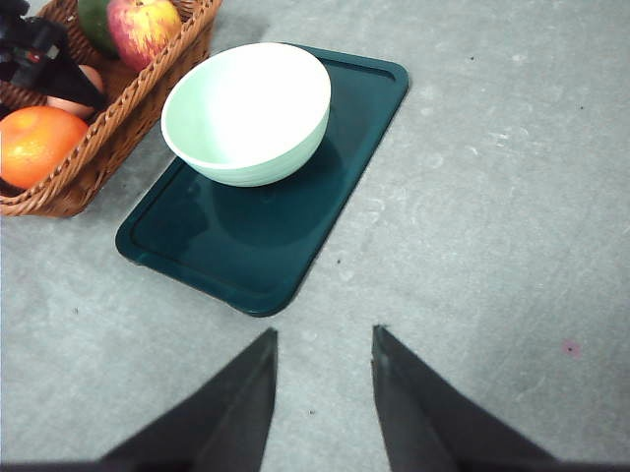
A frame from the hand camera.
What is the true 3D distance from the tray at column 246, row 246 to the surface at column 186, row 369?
9.7 cm or so.
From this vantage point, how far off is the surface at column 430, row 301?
Maybe 30.3 cm.
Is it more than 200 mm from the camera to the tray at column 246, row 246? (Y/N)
Y.
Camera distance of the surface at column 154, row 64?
38.4 cm.
